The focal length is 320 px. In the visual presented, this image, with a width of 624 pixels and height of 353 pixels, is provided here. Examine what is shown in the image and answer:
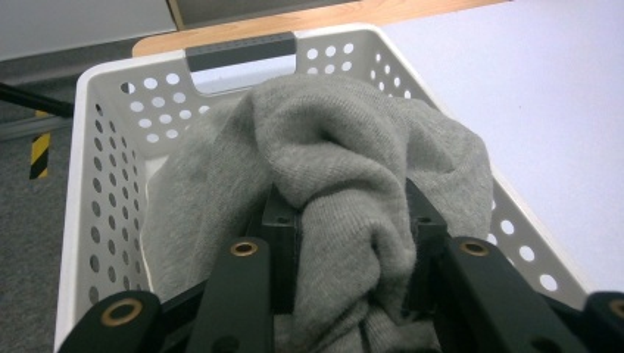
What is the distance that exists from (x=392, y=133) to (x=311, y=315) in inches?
2.02

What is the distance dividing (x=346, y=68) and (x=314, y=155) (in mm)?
201

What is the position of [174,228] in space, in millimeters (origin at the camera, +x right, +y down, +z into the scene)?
(-54, 20, 124)

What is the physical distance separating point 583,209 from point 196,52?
0.322 m

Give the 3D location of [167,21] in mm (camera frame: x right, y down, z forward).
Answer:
(-602, -646, 1316)

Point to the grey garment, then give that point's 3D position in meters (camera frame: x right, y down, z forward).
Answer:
(346, 183), at (0.008, 0.002, 0.078)

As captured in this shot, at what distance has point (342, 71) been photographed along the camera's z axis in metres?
0.263

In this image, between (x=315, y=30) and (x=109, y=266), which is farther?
(x=315, y=30)

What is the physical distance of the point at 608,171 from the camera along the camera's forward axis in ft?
0.914

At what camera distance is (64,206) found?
40.11 inches

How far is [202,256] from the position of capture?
0.315 feet

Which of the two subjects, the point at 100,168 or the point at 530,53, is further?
the point at 530,53

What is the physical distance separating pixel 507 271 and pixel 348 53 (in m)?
0.223

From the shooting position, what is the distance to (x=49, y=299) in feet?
2.830

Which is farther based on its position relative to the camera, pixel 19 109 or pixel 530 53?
pixel 19 109

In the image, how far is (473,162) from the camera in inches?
4.53

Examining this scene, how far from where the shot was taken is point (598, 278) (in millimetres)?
224

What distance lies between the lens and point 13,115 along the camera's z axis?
121.4 centimetres
